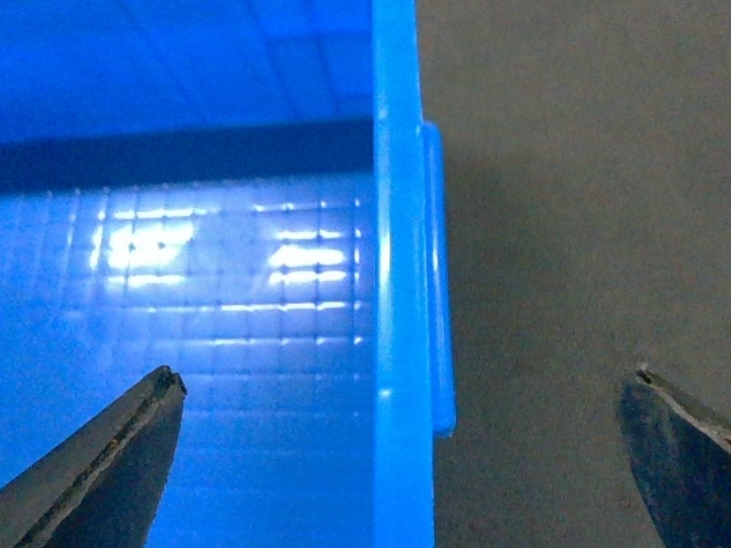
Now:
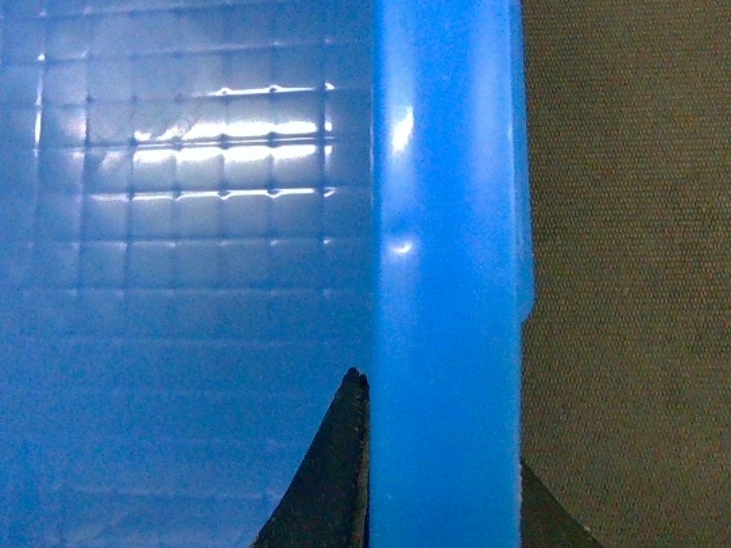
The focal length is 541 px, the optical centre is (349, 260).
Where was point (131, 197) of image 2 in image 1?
[215, 344]
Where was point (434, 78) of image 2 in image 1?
[404, 322]
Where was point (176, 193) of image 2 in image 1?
[248, 342]
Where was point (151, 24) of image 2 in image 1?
[236, 220]
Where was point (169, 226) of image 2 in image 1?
[242, 366]
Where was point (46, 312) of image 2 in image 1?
hidden
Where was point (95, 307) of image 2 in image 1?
[184, 428]
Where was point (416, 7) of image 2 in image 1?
[395, 289]
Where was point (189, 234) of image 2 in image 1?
[257, 373]
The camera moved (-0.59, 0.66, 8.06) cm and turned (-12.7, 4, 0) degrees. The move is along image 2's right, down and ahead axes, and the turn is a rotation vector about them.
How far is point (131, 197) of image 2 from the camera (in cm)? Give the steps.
Same point in image 1: (215, 344)
Lens distortion: small
Corrected for the turn = (215, 344) rotated by (12.7, -4, 0) degrees = (176, 224)
Parallax in x = 176 - 131 = 45 px
Pixels from centre = 176 - 349 = -173 px
Depth = (focal length * move right - pixels from centre * move ahead) / parallax = (541 * (-0.59) - (-173) * 8.06) / 45 = (-319.19 - (-1394.38)) / 45 = 1075.19 / 45 = 23.9 cm
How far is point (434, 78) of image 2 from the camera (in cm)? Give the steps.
Same point in image 1: (404, 322)
Lens distortion: small
Corrected for the turn = (404, 322) rotated by (12.7, -4, 0) degrees = (366, 202)
Parallax in y = 202 - 78 = 124 px
Pixels from centre = 202 - 260 = -58 px
Depth = (focal length * move down - pixels from centre * move ahead) / parallax = (541 * 0.66 - (-58) * 8.06) / 124 = (357.06 - (-467.48)) / 124 = 824.54 / 124 = 6.6 cm
